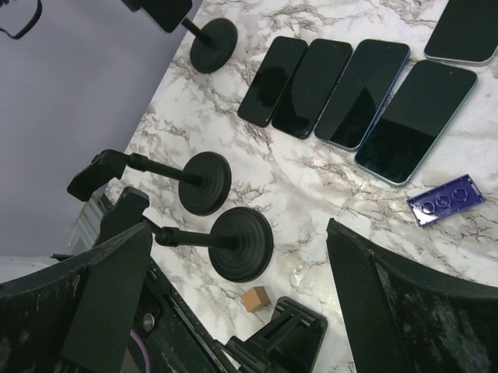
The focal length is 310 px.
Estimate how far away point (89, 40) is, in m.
0.60
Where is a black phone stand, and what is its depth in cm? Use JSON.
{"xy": [296, 333], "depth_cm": 37.3}
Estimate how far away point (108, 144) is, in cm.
72.4
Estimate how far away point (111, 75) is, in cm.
65.5
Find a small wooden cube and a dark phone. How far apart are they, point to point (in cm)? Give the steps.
Small wooden cube: pixel (254, 298), depth ≈ 40.2 cm
Dark phone: pixel (319, 71), depth ≈ 43.8 cm
Gap in the image plane ≈ 32.7 cm
Depth gap = 43.8 - 40.2 = 3.6 cm
Distance = √(gap in the image plane² + depth gap²) = √(32.7² + 3.6²) = 32.9 cm
